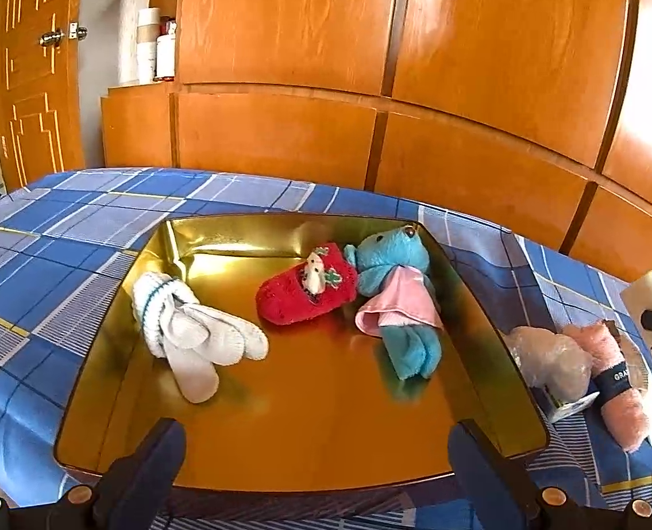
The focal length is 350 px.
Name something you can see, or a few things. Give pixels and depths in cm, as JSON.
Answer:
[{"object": "gold tray", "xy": [319, 426], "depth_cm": 21.4}]

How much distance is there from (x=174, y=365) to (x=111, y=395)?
2.03 inches

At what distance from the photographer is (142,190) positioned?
1.724 ft

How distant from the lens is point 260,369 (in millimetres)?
249

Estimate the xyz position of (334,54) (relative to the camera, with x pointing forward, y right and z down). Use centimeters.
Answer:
(49.5, 1.5, -33.9)

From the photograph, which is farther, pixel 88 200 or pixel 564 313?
pixel 88 200

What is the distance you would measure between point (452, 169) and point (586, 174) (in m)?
0.249

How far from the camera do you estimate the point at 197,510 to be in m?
0.139

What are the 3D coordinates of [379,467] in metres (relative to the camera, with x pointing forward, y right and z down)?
(0.192, 0.035, 0.124)

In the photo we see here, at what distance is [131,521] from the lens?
0.189 feet

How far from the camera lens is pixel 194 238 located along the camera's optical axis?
14.03 inches

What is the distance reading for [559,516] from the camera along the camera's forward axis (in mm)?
51

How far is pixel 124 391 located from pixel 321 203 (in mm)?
368

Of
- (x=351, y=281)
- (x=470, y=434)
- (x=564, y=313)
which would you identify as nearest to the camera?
(x=470, y=434)

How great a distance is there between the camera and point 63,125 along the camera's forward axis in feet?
2.892

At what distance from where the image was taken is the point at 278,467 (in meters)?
0.186

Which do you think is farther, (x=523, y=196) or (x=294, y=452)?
(x=523, y=196)

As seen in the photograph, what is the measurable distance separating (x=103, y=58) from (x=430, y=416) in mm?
1463
